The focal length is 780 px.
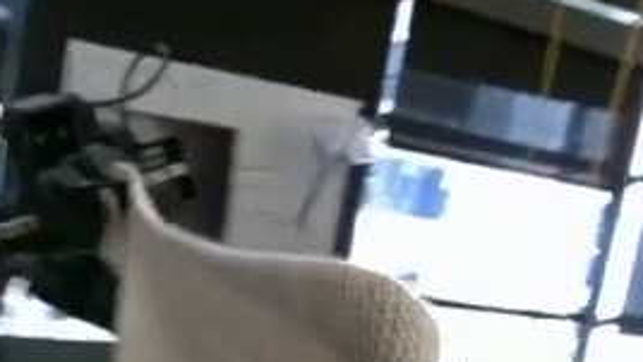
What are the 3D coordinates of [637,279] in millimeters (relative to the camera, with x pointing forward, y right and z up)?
(4234, 1742, -545)

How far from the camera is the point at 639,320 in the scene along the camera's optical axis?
4.245 metres

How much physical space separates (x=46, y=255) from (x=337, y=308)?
48.3cm

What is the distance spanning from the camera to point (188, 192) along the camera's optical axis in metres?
0.618

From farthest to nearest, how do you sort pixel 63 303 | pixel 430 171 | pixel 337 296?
pixel 430 171
pixel 63 303
pixel 337 296

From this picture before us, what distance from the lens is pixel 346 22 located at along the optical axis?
3496mm

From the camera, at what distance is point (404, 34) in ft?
11.755

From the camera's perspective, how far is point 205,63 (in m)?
3.330

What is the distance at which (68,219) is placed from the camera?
537 millimetres

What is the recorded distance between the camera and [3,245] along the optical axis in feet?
1.748

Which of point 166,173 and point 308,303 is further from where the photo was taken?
point 166,173

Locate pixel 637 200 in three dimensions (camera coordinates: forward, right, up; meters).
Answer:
(4.188, 1.703, -0.108)

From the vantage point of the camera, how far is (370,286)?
4.02 inches

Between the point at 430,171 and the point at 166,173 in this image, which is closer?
the point at 166,173

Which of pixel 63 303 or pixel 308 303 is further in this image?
pixel 63 303

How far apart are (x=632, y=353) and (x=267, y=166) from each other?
242.2 cm

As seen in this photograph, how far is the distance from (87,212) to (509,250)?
361.7 cm

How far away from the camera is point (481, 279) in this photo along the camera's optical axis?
3.927m

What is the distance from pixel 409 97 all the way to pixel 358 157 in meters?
0.622

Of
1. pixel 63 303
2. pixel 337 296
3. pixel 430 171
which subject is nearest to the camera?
pixel 337 296

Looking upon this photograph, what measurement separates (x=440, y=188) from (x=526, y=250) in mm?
627

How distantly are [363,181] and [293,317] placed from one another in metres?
3.327

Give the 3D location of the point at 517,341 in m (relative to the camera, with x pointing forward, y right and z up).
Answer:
(4.050, 1.037, -0.855)
